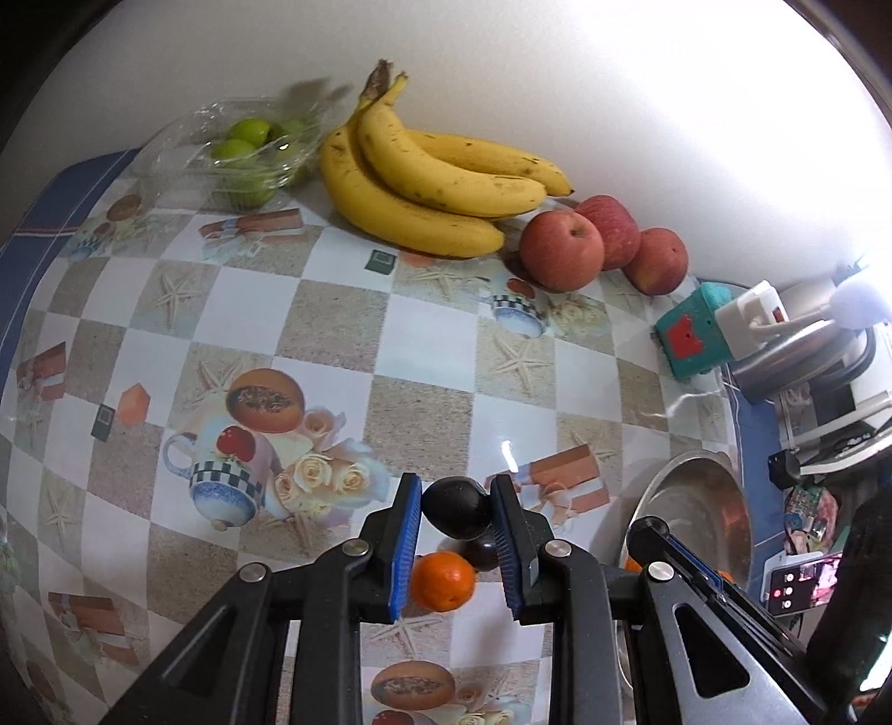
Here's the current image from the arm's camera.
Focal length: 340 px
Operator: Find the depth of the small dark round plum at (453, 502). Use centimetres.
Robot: Looks like 11.1 centimetres.
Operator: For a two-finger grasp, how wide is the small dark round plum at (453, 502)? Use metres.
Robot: I'd say 0.025 metres.
